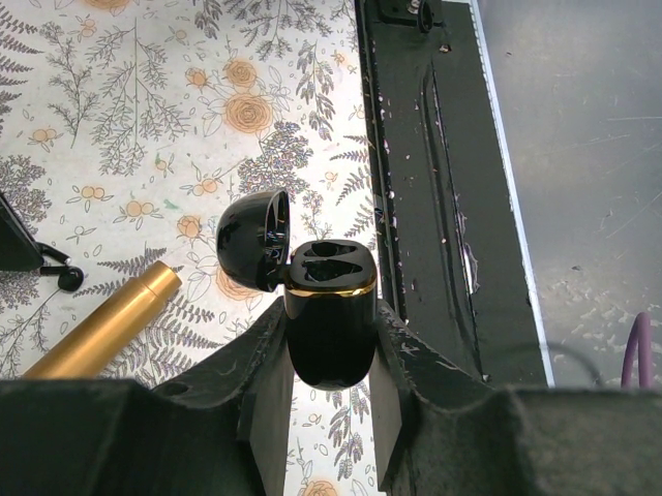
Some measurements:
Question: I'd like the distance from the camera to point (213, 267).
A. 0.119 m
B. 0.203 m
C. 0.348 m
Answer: C.

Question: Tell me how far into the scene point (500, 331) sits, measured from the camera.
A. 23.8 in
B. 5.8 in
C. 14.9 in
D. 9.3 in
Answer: C.

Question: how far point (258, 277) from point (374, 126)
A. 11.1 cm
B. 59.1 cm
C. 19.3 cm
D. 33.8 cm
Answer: D.

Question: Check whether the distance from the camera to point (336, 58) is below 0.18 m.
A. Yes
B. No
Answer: B.

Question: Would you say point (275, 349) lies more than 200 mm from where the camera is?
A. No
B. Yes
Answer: A.

